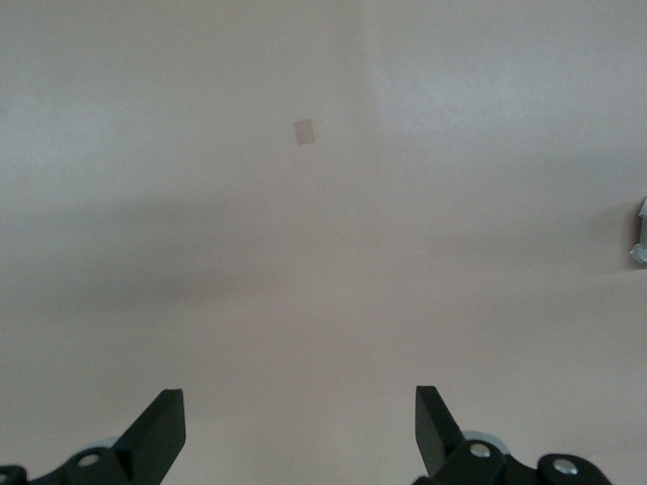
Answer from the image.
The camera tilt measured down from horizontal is 76 deg.
